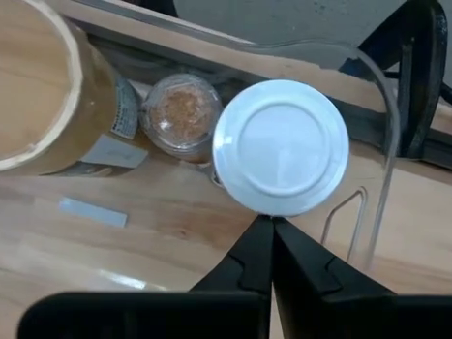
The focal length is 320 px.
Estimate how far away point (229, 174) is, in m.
0.098
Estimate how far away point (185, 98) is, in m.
0.154
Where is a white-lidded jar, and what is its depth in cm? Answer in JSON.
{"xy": [282, 145], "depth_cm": 9.8}
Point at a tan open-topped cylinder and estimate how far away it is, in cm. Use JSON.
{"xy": [6, 87], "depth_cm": 9.8}
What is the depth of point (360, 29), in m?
1.128
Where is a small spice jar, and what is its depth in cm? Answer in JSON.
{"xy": [183, 110], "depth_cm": 15.3}
